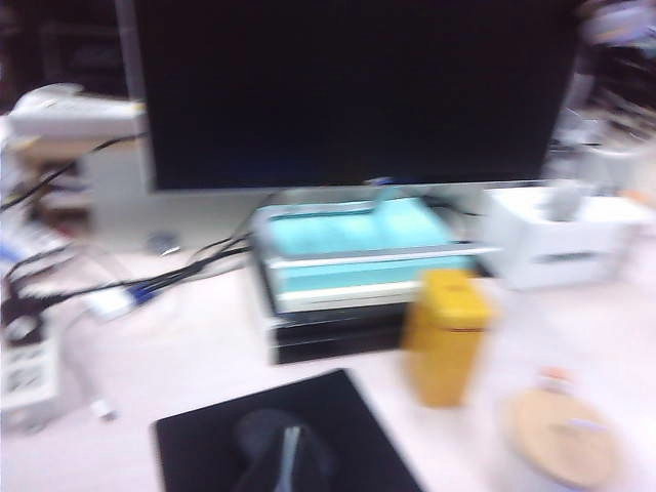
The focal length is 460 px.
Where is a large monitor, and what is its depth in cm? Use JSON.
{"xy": [268, 92], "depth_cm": 48.3}
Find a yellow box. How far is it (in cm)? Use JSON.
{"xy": [449, 315], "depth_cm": 45.3}
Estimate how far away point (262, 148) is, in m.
0.515
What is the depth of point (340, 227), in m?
0.639
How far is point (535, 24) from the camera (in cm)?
52.7
